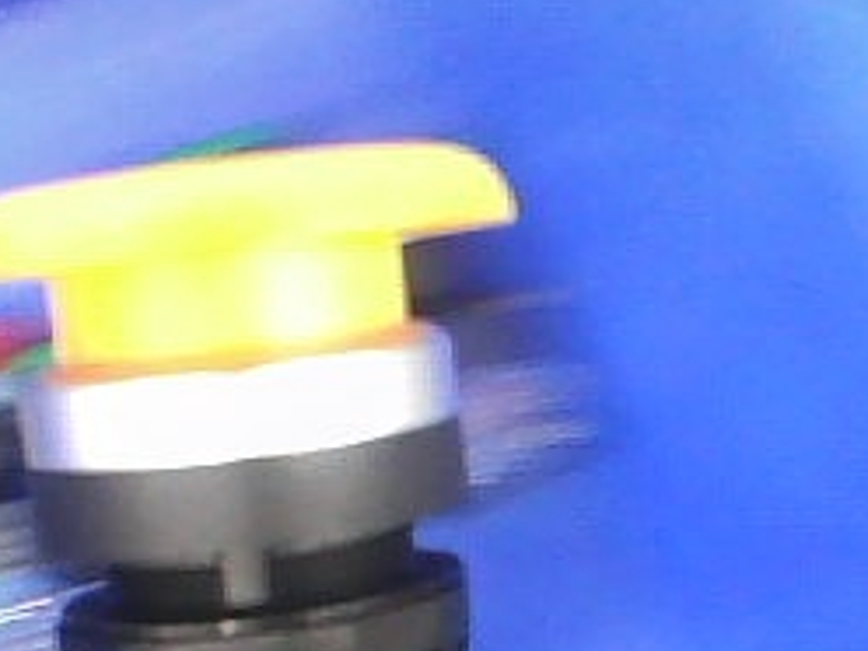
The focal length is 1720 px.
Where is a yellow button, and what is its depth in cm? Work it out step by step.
Position in the image: (257, 257)
Edges: (209, 157), (234, 363)
Apparent size = sqrt((234 - 209)**2 + (363 - 157)**2) = 208 px
Real size ~ 1.2 cm
Depth = focal length * real size / apparent size = 1720 * 1.2 / 208 = 9.9 cm
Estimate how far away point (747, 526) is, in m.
0.329
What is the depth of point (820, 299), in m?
0.277
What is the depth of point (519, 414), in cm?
36.2
